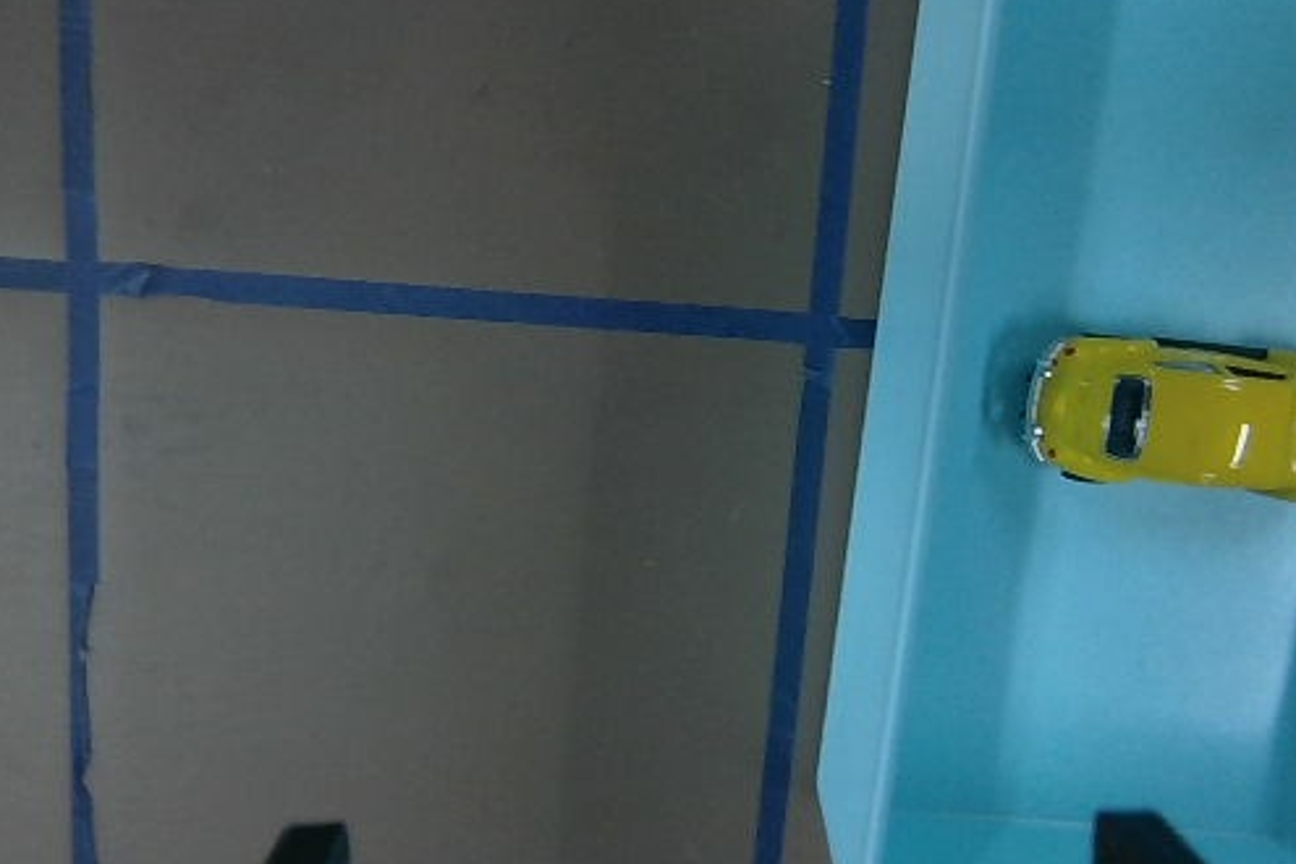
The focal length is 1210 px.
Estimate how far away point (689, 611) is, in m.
0.41
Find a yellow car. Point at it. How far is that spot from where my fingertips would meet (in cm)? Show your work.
Where the fingertips would meet: at (715, 850), depth: about 16.0 cm
Yellow car: at (1203, 414), depth: about 36.6 cm
Ahead = object depth - fingertip depth = 36.6 - 16.0 = 20.6 cm
Right of the fingertips: about 16.2 cm
Down from the fingertips: about -5.4 cm
Distance = sqrt(ahead^2 + right^2 + down^2) = sqrt(20.6^2 + 16.2^2 + (-5.4)^2) = 26.8 cm
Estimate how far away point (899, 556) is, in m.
0.32
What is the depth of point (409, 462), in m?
0.40
